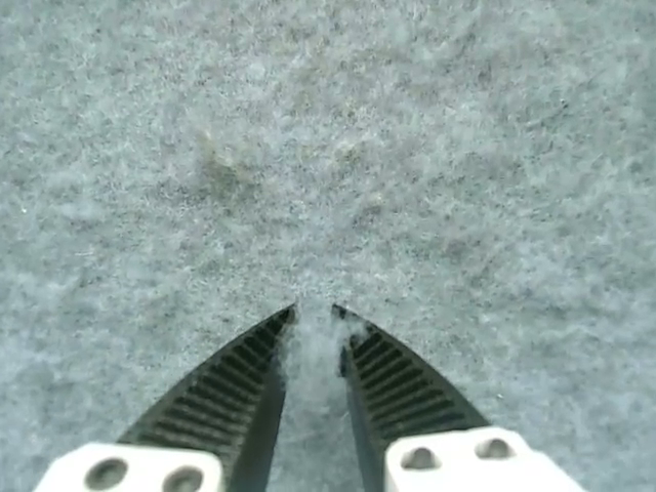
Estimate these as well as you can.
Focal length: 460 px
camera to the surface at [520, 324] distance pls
Estimated at 133 millimetres.
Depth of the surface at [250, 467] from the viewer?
Its depth is about 88 millimetres.
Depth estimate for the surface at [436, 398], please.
Approximately 93 millimetres.
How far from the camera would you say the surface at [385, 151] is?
Maybe 142 millimetres.
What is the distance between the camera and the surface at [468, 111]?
Its depth is about 141 millimetres.
